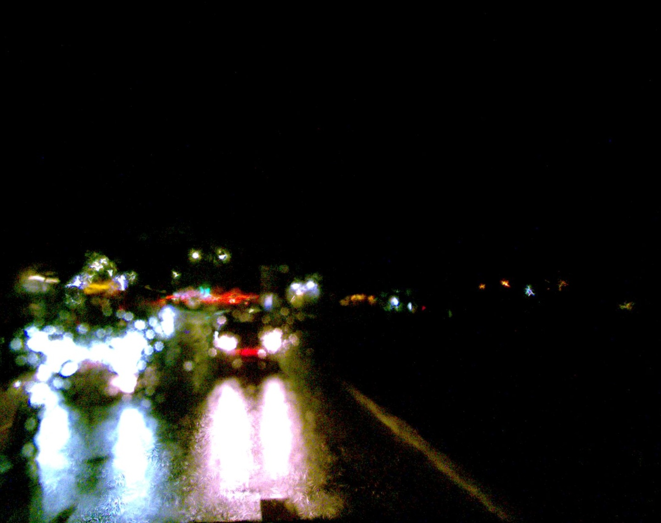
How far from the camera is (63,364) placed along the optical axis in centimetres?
706

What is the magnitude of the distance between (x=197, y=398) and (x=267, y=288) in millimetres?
34356

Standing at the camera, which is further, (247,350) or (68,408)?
(247,350)

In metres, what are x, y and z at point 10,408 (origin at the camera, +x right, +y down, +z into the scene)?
(-3.06, 1.37, 3.41)

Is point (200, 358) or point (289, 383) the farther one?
point (200, 358)

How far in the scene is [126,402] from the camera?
693 cm

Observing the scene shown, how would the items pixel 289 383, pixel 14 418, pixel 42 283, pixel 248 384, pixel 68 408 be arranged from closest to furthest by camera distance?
pixel 14 418, pixel 68 408, pixel 289 383, pixel 248 384, pixel 42 283

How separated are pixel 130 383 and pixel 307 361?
5.00 meters

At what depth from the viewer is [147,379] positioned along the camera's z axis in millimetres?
8692

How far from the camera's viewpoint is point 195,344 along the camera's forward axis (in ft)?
56.5

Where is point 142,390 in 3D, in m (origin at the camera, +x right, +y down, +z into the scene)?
(-3.91, 2.63, 7.91)

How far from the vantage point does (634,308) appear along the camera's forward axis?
365 centimetres

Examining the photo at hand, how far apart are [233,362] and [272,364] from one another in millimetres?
946

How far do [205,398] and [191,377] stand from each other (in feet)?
8.31

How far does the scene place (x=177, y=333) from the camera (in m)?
23.5

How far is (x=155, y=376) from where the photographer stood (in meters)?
9.43

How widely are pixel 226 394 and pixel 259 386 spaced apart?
2065mm

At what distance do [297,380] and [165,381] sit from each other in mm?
3033

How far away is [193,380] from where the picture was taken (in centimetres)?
905

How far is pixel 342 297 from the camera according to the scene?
75133mm

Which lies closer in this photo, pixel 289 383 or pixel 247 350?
pixel 289 383

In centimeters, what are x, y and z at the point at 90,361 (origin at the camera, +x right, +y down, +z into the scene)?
(-466, 188, 729)

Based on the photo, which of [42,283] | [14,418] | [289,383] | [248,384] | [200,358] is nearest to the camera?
[14,418]
